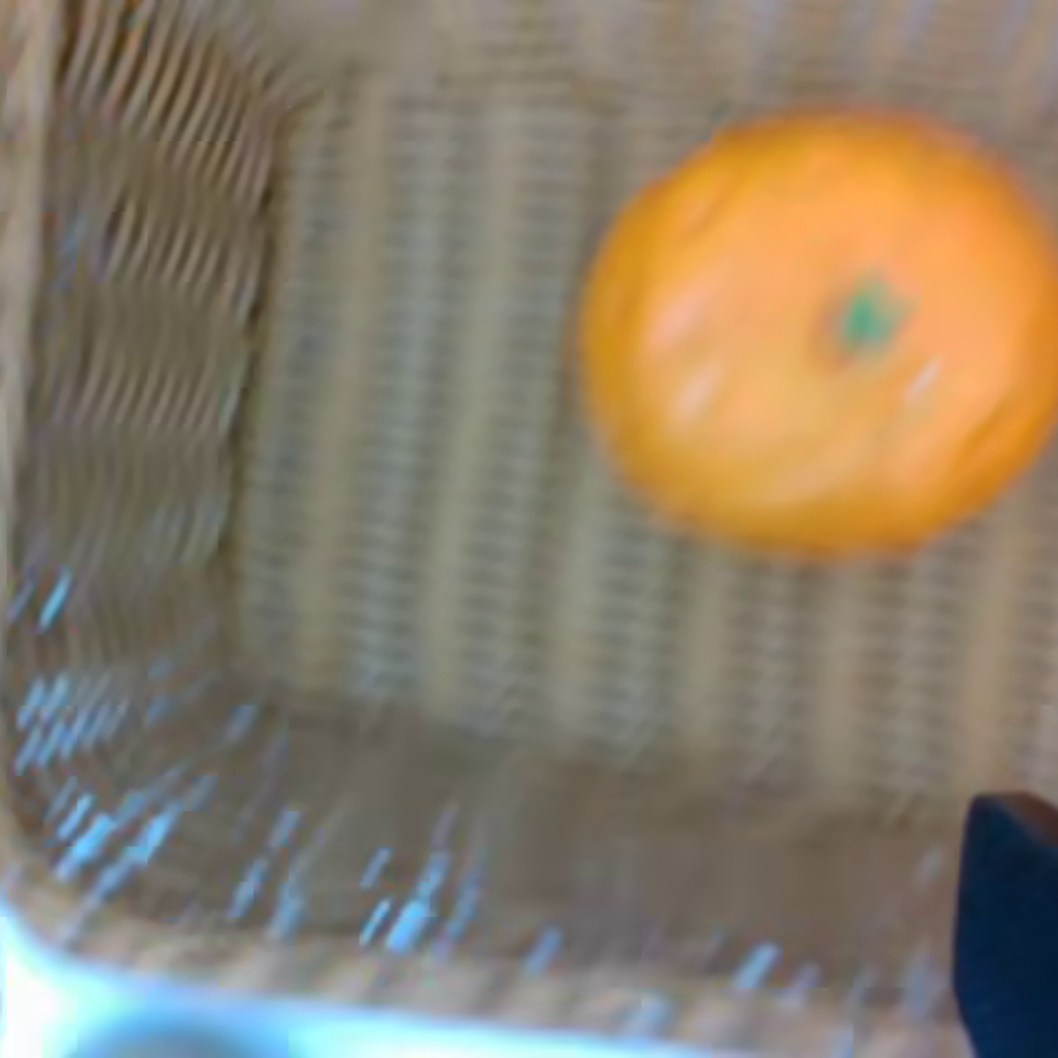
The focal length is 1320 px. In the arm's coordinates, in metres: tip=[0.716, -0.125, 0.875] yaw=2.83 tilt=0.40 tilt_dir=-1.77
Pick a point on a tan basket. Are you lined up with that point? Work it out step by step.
Tan basket: at (329, 693)
Spot straight below the gripper: (483, 703)
Offset right in the image ≈ -0.030 m
Offset up in the image ≈ 0.001 m
Image right, in the arm's axes = (cos(yaw), sin(yaw)) = (cos(2.83), sin(2.83)) = (-0.952, 0.307)
Image up, in the arm's axes = (-sin(yaw), cos(yaw)) = (-0.307, -0.952)
Move = offset right × image right + offset up × image up = -0.030 × (-0.952, 0.307) + 0.001 × (-0.307, -0.952) = (0.028, -0.010) m
New position = tip + move = (0.716, -0.125) + (0.028, -0.010) = (0.744, -0.135) m
Length of the move = √(0.028² + (-0.010)²) = 0.030 m
Lined up (within 0.02 m)? 0.030 ≥ 0.02, so no
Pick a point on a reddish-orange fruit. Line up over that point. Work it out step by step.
Reddish-orange fruit: at (834, 309)
Spot straight below the gripper: (483, 703)
Offset right in the image ≈ 0.051 m
Offset up in the image ≈ 0.063 m
Image right, in the arm's axes = (cos(yaw), sin(yaw)) = (cos(2.83), sin(2.83)) = (-0.952, 0.307)
Image up, in the arm's axes = (-sin(yaw), cos(yaw)) = (-0.307, -0.952)
Move = offset right × image right + offset up × image up = 0.051 × (-0.952, 0.307) + 0.063 × (-0.307, -0.952) = (-0.068, -0.044) m
New position = tip + move = (0.716, -0.125) + (-0.068, -0.044) = (0.648, -0.169) m
Length of the move = √((-0.068)² + (-0.044)²) = 0.081 m
Lined up before the move (within 0.02 m)? 0.081 ≥ 0.02, so no
